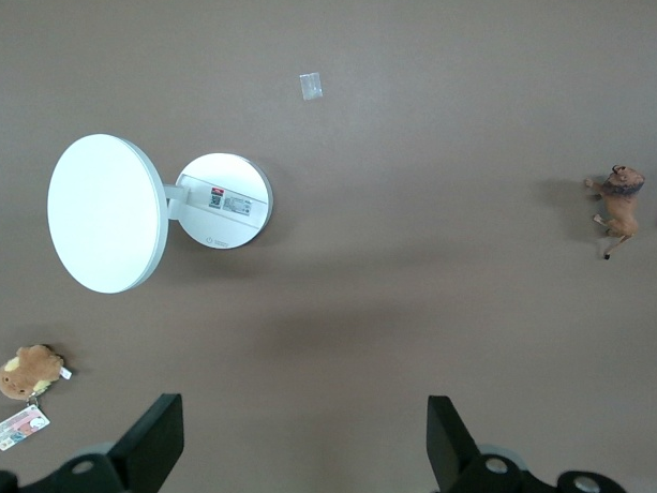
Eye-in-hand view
### Does the point at column 106, row 220 lie beyond 76 cm of the camera? (Y/N)
N

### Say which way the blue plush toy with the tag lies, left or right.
The plush toy with the tag is brown, not blue, and it lies on the left.

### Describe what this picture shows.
A two-jawed black gripper is over a plain grey-brown surface with a white stand with round ends, a toy animal figure, a small brown plush with a tag, and a small clear piece of plastic or tape.

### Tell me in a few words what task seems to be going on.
Possibly picking up small objects.

### Could you tell me how far apart the point at column 140, row 91 and the table at column 304, row 442 really are? Give it in centimeters.
52.7

### Need depth of the table at column 304, row 442 from the camera. Give it in centimeters.
60.4

